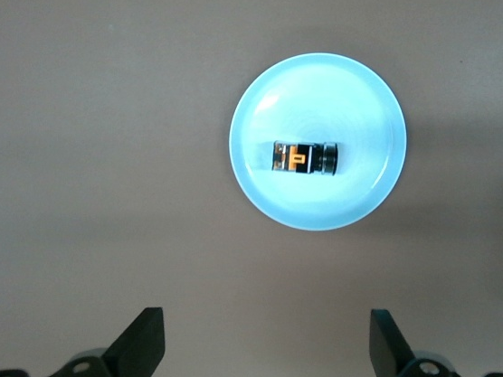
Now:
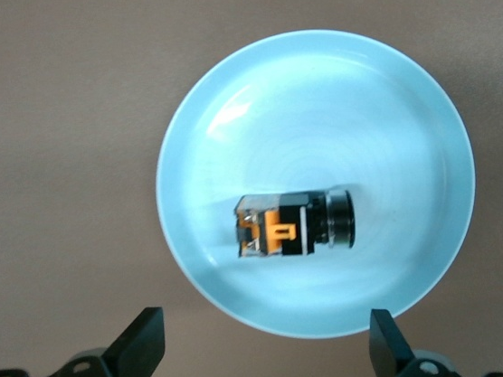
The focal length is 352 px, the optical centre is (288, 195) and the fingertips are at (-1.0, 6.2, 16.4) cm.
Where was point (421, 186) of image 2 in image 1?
[378, 146]
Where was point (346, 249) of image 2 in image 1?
[330, 175]
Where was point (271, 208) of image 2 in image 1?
[294, 144]
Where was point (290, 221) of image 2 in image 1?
[303, 153]
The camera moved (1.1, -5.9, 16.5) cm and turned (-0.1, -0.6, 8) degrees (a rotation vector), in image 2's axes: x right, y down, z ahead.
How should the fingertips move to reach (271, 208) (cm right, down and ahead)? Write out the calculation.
Same point in image 1: (294, 144)
Lens distortion: small
Corrected for the turn = (294, 144) rotated by (0.1, 0.6, -8) degrees = (290, 143)
Disparity in y = 143 - 208 = -65 px
Pixels from centre = 143 - 195 = -52 px
Depth = (focal length * move down - pixels from centre * move ahead) / disparity = (352 * (-5.9) - (-52) * 16.5) / (-65) = (-2076.8 - (-858)) / (-65) = -1218.8 / (-65) = 18.8 cm
Right of the camera = (x - centre x) * depth / focal length = (271 - 288) * 18.8 / 352 = -0.9 cm
Down from the camera = (y - centre y) * depth / focal length = (208 - 195) * 18.8 / 352 = 0.7 cm
From the fingertips = (right, down, depth) - fingertips = (-0.9, 0.7, 18.8) - (-1.0, 6.2, 16.4) = (0.1, -5.5, 2.4) cm
Between the fingers? no
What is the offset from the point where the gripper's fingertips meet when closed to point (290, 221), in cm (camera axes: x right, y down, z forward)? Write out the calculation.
Same point in image 1: (303, 153)
Lens distortion: small
Corrected for the turn = (303, 153) rotated by (0.1, 0.6, -8) degrees = (301, 150)
Disparity in y = 150 - 221 = -71 px
Pixels from centre = 150 - 195 = -45 px
Depth = (focal length * move down - pixels from centre * move ahead) / disparity = (352 * (-5.9) - (-45) * 16.5) / (-71) = (-2076.8 - (-742.5)) / (-71) = -1334.3 / (-71) = 18.8 cm
Right of the camera = (x - centre x) * depth / focal length = (290 - 288) * 18.8 / 352 = 0.1 cm
Down from the camera = (y - centre y) * depth / focal length = (221 - 195) * 18.8 / 352 = 1.4 cm
From the fingertips = (right, down, depth) - fingertips = (0.1, 1.4, 18.8) - (-1.0, 6.2, 16.4) = (1.1, -4.8, 2.4) cm
Between the fingers? no
